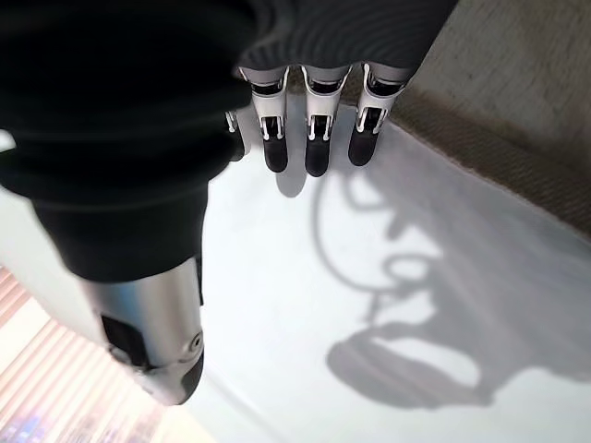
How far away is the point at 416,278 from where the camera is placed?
0.636 ft

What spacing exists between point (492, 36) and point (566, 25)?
0.080 feet

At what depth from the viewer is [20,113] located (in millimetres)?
42

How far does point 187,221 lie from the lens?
0.063m

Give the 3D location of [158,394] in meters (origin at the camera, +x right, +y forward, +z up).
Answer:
(-0.035, 0.082, -0.045)

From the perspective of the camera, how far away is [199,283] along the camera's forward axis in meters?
0.077

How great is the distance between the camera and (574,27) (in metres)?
0.104

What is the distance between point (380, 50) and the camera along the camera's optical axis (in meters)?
0.067

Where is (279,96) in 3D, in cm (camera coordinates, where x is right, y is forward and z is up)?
(-0.1, 12.9, 6.2)

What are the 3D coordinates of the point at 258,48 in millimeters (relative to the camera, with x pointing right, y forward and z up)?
(-5, 61, 39)

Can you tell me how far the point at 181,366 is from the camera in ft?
0.261

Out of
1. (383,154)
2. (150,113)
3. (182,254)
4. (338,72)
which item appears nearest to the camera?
(150,113)

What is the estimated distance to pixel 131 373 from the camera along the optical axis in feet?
0.254

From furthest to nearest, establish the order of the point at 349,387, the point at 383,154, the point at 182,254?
the point at 349,387 → the point at 383,154 → the point at 182,254

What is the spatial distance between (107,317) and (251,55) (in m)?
0.068

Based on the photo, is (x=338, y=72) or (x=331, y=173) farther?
(x=331, y=173)

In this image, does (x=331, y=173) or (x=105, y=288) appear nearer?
(x=105, y=288)

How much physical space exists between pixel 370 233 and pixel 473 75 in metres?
0.113

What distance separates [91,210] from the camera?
0.052 m

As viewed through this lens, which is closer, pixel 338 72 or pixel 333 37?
pixel 333 37

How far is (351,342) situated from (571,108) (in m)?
0.204

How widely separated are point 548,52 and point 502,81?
1.7 cm

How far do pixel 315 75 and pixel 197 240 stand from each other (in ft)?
0.295
